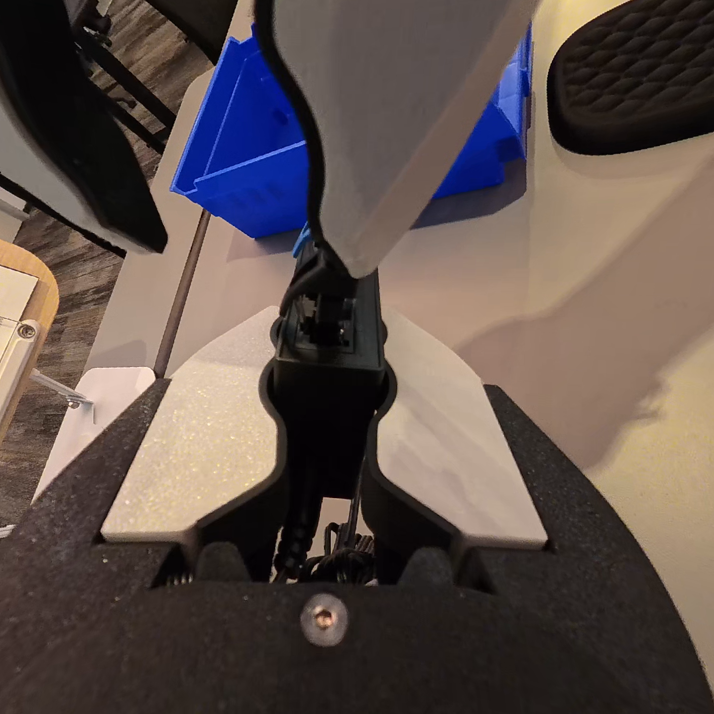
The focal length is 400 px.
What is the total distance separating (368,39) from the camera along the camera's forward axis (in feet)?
0.117

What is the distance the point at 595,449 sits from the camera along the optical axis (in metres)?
0.232

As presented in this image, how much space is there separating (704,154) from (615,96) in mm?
67

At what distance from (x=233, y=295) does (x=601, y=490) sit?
356 millimetres

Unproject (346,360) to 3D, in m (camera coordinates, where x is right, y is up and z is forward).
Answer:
(-0.003, 0.000, 0.088)

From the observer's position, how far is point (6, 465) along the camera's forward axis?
1998mm

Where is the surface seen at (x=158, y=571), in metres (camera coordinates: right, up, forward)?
(-0.029, -0.030, 0.058)

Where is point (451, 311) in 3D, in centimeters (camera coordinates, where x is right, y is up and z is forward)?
(6.7, 3.5, 30.0)

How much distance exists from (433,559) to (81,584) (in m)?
0.050

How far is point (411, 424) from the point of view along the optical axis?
85 mm

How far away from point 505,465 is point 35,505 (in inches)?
3.18

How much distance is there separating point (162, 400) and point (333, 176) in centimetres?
6.2

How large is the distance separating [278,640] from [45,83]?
2.98 inches

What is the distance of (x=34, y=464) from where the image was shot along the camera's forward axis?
186.4cm

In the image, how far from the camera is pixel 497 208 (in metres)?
0.310

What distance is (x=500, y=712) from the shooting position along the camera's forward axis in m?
0.046

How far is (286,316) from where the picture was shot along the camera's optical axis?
9.6 cm

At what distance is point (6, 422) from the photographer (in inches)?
12.27
